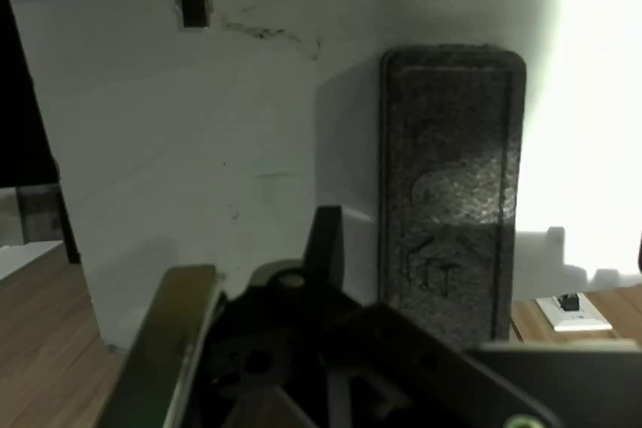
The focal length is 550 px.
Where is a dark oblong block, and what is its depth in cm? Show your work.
Pixel: (451, 182)
Opposite edges: (378, 191), (515, 199)
Span in the image = √((515 - 378)² + (199 - 191)²) = 137 px
Physical span ≈ 5.6 cm
Distance = focal length × physical span / span in the image = 550 × 5.6 / 137 = 22.5 cm
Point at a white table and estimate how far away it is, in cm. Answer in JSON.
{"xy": [254, 115], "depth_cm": 22.6}
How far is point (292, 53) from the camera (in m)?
0.221
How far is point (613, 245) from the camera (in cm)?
23.7
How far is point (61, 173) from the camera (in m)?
0.233
